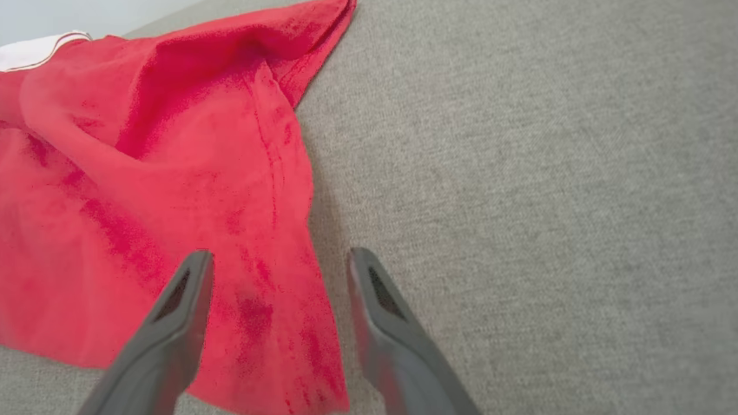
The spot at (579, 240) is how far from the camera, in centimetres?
14.5 cm or so.

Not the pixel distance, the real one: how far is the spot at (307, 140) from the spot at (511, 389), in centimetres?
The distance is about 12.9 cm.

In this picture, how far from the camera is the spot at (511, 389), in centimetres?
It's about 12.2 cm away.

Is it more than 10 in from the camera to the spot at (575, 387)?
no

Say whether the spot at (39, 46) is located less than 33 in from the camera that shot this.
yes

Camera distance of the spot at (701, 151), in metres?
Close to 0.155 m.

